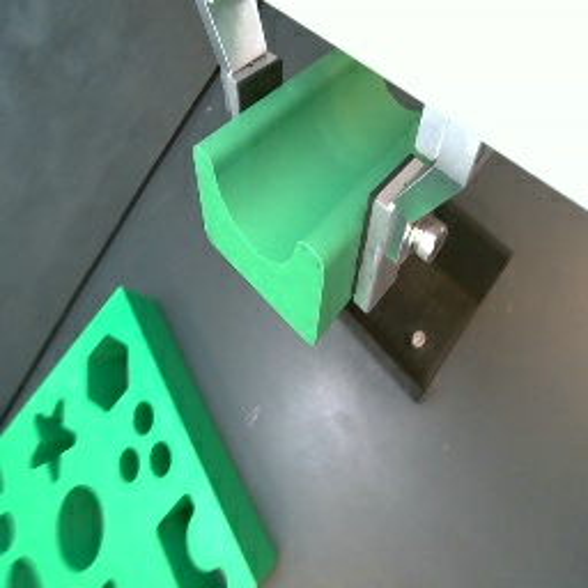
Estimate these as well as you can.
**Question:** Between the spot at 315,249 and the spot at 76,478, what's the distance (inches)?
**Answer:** Straight line: 12.6 inches.

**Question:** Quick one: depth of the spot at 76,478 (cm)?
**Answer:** The depth is 32.2 centimetres.

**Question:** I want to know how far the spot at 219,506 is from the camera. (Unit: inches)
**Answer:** I'd say 10.9 inches.

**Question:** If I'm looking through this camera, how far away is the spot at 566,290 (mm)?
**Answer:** Looks like 272 millimetres.

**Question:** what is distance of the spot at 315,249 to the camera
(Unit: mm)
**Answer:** 109 millimetres from the camera.

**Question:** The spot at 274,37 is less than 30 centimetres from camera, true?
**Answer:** No.

